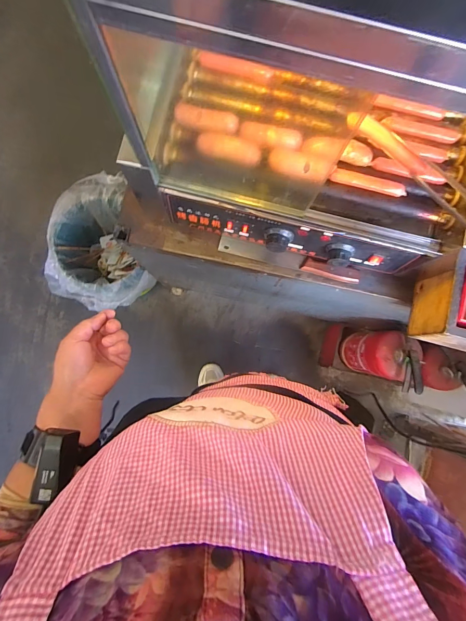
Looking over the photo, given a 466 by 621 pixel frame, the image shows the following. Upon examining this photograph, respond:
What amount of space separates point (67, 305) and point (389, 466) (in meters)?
1.375

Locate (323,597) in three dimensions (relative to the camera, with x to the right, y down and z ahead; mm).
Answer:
(50, 158, 180)

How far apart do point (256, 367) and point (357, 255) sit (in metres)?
0.821

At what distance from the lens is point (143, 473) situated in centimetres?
25.5

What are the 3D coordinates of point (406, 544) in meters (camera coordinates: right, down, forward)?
(0.114, 0.153, 0.214)

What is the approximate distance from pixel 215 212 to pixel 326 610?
0.553 m

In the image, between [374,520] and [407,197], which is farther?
[407,197]

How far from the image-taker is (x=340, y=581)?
0.626 feet

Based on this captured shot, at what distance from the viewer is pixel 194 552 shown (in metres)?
0.199

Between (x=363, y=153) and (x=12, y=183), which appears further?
(x=12, y=183)

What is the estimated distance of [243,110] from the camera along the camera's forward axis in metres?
0.523

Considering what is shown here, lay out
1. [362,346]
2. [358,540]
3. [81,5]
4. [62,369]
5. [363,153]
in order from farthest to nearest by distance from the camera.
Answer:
[362,346] → [363,153] → [62,369] → [81,5] → [358,540]

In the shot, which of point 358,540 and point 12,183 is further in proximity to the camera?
point 12,183

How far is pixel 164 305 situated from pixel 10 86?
1203 mm

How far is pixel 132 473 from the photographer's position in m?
0.256

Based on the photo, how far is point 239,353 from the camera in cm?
137.4

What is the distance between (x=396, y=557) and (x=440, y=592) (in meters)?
0.025

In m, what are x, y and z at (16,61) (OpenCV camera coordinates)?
(-0.984, -1.130, 1.483)

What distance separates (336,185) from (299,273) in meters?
0.204

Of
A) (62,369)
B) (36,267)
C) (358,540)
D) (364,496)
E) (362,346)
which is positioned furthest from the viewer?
(36,267)

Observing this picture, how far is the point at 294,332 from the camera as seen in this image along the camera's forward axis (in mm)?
1406

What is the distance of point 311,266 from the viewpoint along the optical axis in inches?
26.66

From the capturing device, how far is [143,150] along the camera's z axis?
17.25 inches
